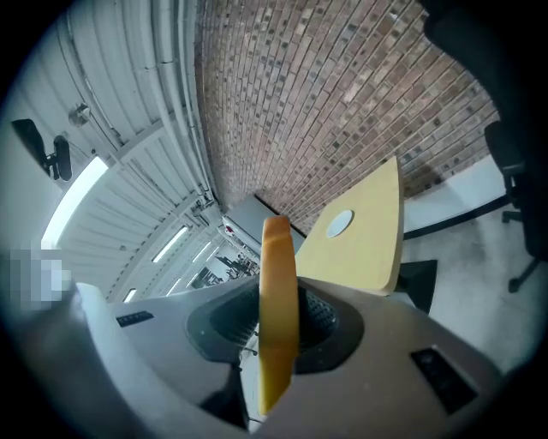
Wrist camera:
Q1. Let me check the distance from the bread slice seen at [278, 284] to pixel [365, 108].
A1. About 3.0 feet

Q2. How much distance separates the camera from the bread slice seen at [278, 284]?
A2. About 0.3 feet

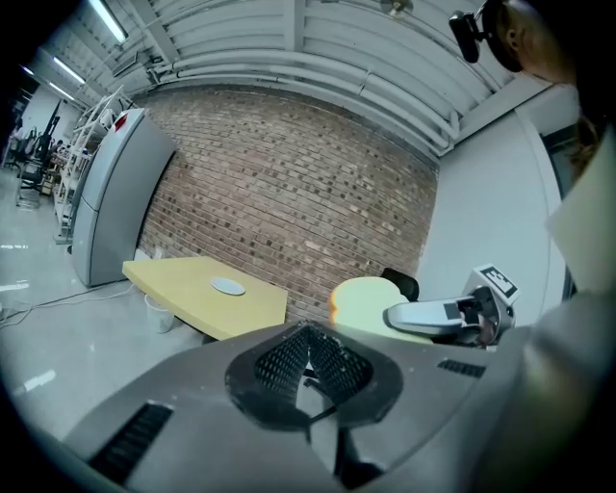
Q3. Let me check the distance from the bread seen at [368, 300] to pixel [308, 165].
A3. About 4.2 feet

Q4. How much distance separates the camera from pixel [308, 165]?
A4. About 3.8 feet

